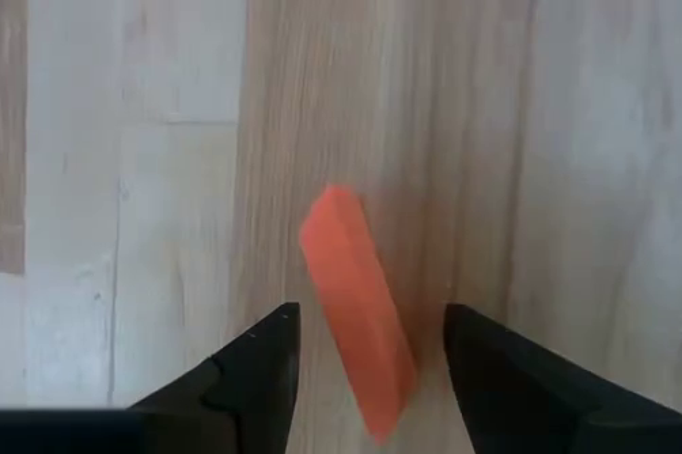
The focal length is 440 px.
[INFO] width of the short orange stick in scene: 18 mm
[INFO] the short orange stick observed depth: 105 mm
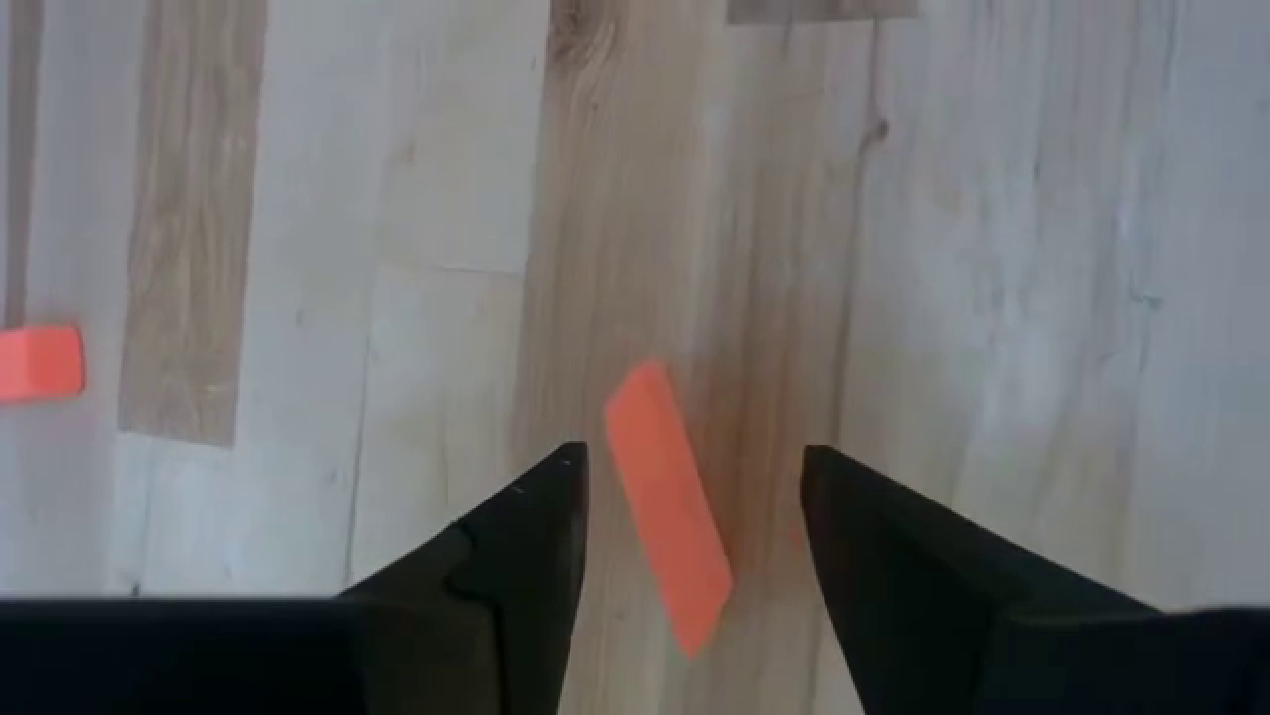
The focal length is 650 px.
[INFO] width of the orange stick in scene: 18 mm
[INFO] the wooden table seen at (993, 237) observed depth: 129 mm
